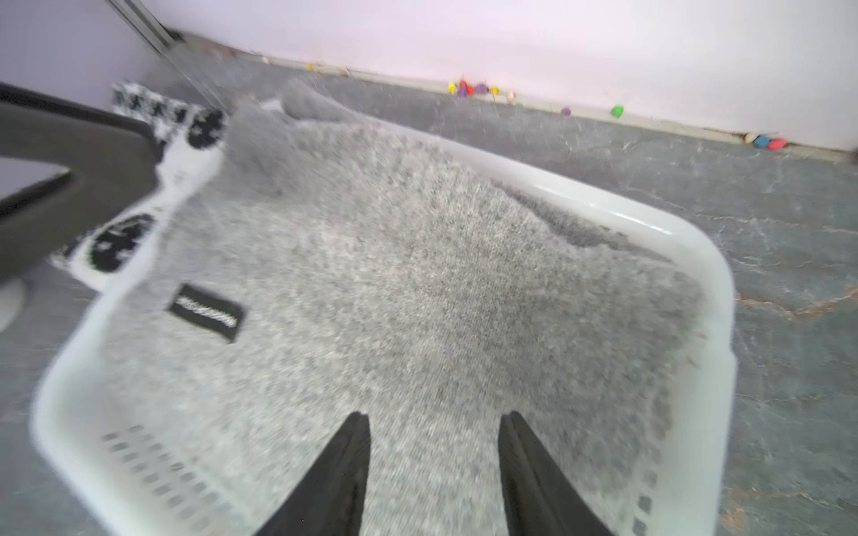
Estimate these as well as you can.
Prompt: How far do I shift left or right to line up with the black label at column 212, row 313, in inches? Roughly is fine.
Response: Maybe 5 inches left.

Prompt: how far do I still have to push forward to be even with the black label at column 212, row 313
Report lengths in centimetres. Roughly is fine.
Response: 9 centimetres forward.

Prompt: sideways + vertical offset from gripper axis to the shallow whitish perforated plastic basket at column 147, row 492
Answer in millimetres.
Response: The in-plane displacement from the gripper axis to the shallow whitish perforated plastic basket at column 147, row 492 amounts to 159 millimetres left and 91 millimetres down.

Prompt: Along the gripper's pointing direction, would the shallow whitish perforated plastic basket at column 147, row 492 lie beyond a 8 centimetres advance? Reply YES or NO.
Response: NO.

